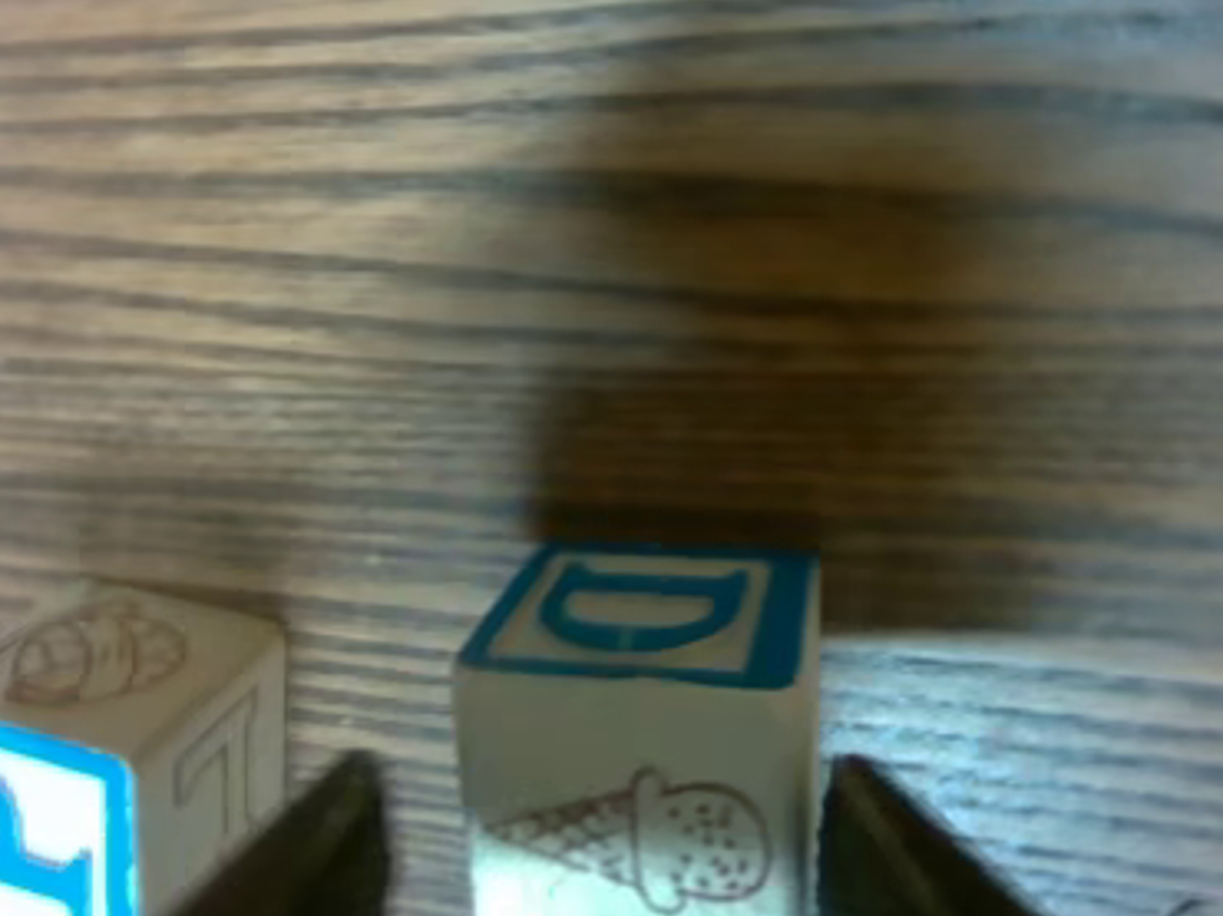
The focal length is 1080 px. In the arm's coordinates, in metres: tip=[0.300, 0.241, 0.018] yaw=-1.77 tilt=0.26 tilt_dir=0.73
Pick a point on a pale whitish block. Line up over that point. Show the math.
Pale whitish block: pixel (642, 656)
Going straight down, the gripper lands at: (596, 812)
Offset right in the image ≈ 0.004 m
Offset up in the image ≈ 0.015 m
Image right, in the arm's axes = (cos(yaw), sin(yaw)) = (cos(-1.77), sin(-1.77)) = (-0.198, -0.980)
Image up, in the arm's axes = (-sin(yaw), cos(yaw)) = (0.980, -0.198)
Move = offset right × image right + offset up × image up = 0.004 × (-0.198, -0.980) + 0.015 × (0.980, -0.198) = (0.014, -0.007) m
Goal = tip + move = (0.300, 0.241) + (0.014, -0.007) = (0.314, 0.234) m
Distance to move = √(0.014² + (-0.007)²) = 0.016 m
Lined up before the move (within 0.02 m)? 0.016 < 0.02, so yes
